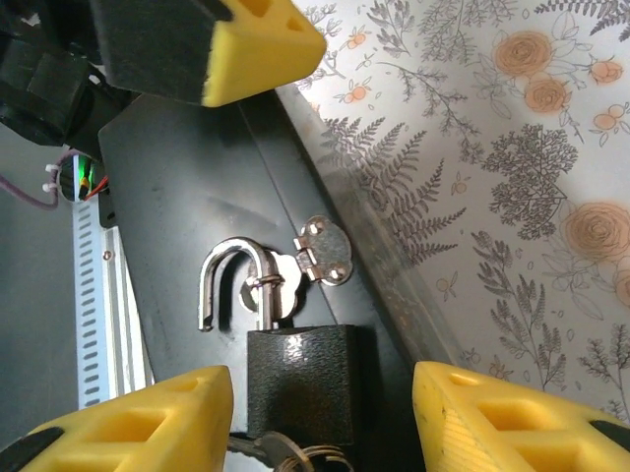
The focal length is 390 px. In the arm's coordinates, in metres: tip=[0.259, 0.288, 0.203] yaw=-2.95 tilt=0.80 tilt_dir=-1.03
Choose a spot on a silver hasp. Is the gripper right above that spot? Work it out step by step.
Silver hasp: pixel (326, 252)
Going straight down, the gripper lands at: (327, 381)
Gap right in the picture: about -0.001 m
Gap up in the picture: about 0.035 m
Picture right, in the arm's axes = (cos(yaw), sin(yaw)) = (cos(-2.95), sin(-2.95)) = (-0.982, -0.190)
Picture up, in the arm's axes = (-sin(yaw), cos(yaw)) = (0.190, -0.982)
Move = gap right * picture right + gap up * picture up = -0.001 * (-0.982, -0.190) + 0.035 * (0.190, -0.982) = (0.008, -0.034) m
Goal = tip + move = (0.259, 0.288) + (0.008, -0.034) = (0.267, 0.254) m
Length of the move = sqrt(0.008^2 + (-0.034)^2) = 0.035 m
Lined up (within 0.02 m)? 0.035 >= 0.02, so no
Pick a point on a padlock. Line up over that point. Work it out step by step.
Padlock: pixel (300, 368)
Going straight down, the gripper lands at: (327, 381)
Gap right in the picture: about -0.007 m
Gap up in the picture: about 0.003 m
Picture right, in the arm's axes = (cos(yaw), sin(yaw)) = (cos(-2.95), sin(-2.95)) = (-0.982, -0.190)
Picture up, in the arm's axes = (-sin(yaw), cos(yaw)) = (0.190, -0.982)
Move = gap right * picture right + gap up * picture up = -0.007 * (-0.982, -0.190) + 0.003 * (0.190, -0.982) = (0.007, -0.002) m
Goal = tip + move = (0.259, 0.288) + (0.007, -0.002) = (0.266, 0.286) m
Length of the move = sqrt(0.007^2 + (-0.002)^2) = 0.007 m
Already lined up (within 0.02 m)? 0.007 < 0.02, so yes
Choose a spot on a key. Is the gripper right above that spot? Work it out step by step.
Key: pixel (271, 449)
Going straight down, the gripper lands at: (327, 381)
Gap right in the picture: about -0.015 m
Gap up in the picture: about -0.016 m
Picture right, in the arm's axes = (cos(yaw), sin(yaw)) = (cos(-2.95), sin(-2.95)) = (-0.982, -0.190)
Picture up, in the arm's axes = (-sin(yaw), cos(yaw)) = (0.190, -0.982)
Move = gap right * picture right + gap up * picture up = -0.015 * (-0.982, -0.190) + (-0.016) * (0.190, -0.982) = (0.012, 0.019) m
Goal = tip + move = (0.259, 0.288) + (0.012, 0.019) = (0.271, 0.307) m
Length of the move = sqrt(0.012^2 + 0.019^2) = 0.022 m
Lined up (within 0.02 m)? 0.022 >= 0.02, so no
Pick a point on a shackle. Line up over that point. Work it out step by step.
Shackle: pixel (208, 278)
Going straight down, the gripper lands at: (327, 381)
Gap right in the picture: about -0.043 m
Gap up in the picture: about 0.031 m
Picture right, in the arm's axes = (cos(yaw), sin(yaw)) = (cos(-2.95), sin(-2.95)) = (-0.982, -0.190)
Picture up, in the arm's axes = (-sin(yaw), cos(yaw)) = (0.190, -0.982)
Move = gap right * picture right + gap up * picture up = -0.043 * (-0.982, -0.190) + 0.031 * (0.190, -0.982) = (0.048, -0.022) m
Goal = tip + move = (0.259, 0.288) + (0.048, -0.022) = (0.307, 0.266) m
Length of the move = sqrt(0.048^2 + (-0.022)^2) = 0.053 m
Already lined up (within 0.02 m)? 0.053 >= 0.02, so no
